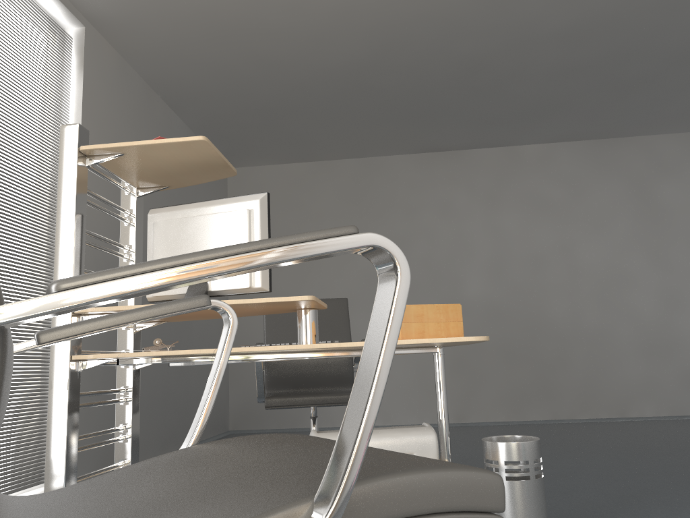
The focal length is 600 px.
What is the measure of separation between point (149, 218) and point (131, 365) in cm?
63

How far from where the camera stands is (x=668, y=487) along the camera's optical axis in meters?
2.96

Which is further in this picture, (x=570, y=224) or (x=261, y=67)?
(x=570, y=224)

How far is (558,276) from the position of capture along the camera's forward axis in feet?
20.8

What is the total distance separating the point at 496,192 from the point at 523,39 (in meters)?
2.35

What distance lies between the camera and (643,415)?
19.8 ft

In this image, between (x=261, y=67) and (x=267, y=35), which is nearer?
(x=267, y=35)

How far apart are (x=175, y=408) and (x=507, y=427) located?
10.4ft

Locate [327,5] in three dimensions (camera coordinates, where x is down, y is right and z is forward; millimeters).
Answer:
(-1663, -113, 3927)

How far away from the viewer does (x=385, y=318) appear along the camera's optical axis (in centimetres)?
58

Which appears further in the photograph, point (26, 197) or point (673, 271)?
point (673, 271)

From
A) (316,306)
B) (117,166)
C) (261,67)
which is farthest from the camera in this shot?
(261,67)

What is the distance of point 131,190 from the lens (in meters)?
2.61

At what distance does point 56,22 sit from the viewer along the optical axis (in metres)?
3.73

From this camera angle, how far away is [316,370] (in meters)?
3.24

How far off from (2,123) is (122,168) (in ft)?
4.22

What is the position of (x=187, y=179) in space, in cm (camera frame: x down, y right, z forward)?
(-33, -66, 252)

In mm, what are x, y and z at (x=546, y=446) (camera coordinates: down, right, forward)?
(1415, 1522, 4522)

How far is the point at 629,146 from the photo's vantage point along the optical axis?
6.51 metres

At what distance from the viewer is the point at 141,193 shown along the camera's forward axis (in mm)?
2607

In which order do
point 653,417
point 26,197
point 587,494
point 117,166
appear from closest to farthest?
point 117,166 → point 587,494 → point 26,197 → point 653,417

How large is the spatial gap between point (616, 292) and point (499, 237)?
1329 millimetres

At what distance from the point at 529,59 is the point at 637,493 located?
3.30 metres
